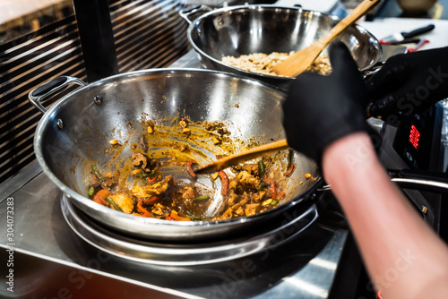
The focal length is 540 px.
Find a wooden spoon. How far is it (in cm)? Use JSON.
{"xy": [242, 157], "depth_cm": 67.6}
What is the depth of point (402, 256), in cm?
47.4
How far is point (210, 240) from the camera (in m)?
0.580
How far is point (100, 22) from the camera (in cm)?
81.7
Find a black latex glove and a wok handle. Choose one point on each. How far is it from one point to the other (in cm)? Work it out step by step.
Black latex glove: pixel (325, 105), depth: about 52.0 cm
Wok handle: pixel (51, 89), depth: about 67.9 cm
Offset in the image plane: about 31.9 cm
Depth offset = 67.9 - 52.0 = 15.9 cm
Straight-line distance = sqrt(offset in the image plane^2 + depth offset^2) = sqrt(31.9^2 + 15.9^2) = 35.6 cm
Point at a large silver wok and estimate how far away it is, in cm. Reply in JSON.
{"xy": [156, 101], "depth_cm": 77.9}
